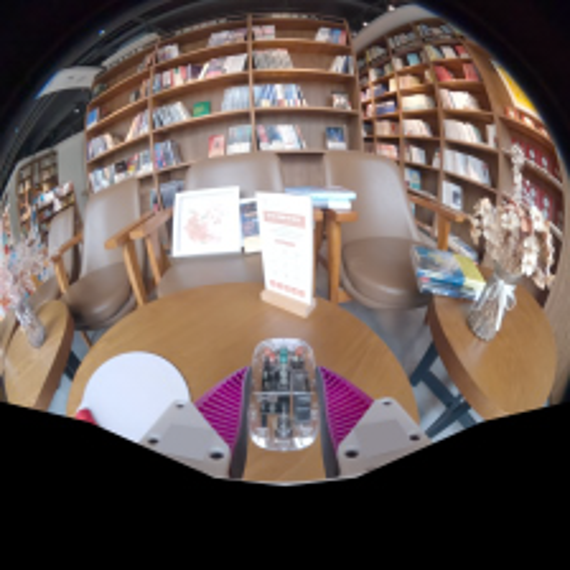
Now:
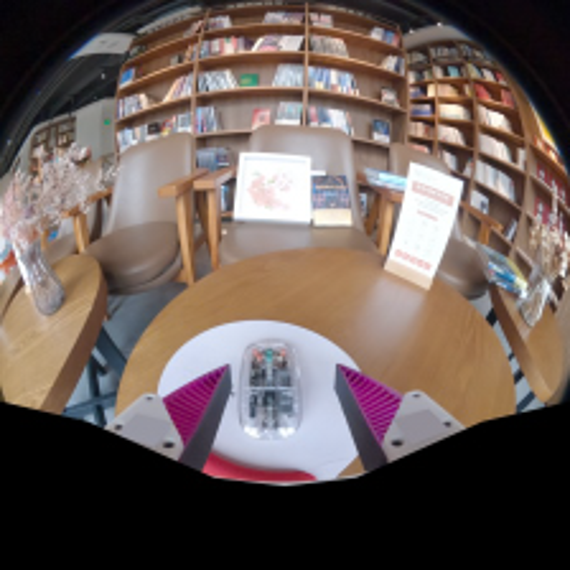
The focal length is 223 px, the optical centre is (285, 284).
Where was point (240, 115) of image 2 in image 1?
[197, 144]
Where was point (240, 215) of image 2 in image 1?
[179, 252]
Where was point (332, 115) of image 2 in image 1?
[281, 132]
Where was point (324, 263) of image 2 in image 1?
[207, 300]
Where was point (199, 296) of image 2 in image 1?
[115, 334]
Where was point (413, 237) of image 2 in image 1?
[279, 267]
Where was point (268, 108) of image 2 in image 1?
[222, 133]
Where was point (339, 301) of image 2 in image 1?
[201, 336]
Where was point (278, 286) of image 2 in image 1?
[162, 325]
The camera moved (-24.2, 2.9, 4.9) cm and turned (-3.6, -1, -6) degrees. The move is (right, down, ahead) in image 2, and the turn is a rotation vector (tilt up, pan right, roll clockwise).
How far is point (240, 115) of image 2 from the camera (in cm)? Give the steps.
Match in image 1: (197, 144)
Lens distortion: too large to triangulate
Depth ≈ 153.4 cm
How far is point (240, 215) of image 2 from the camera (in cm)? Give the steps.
Match in image 1: (179, 252)
Lens distortion: too large to triangulate
Depth ≈ 81.5 cm
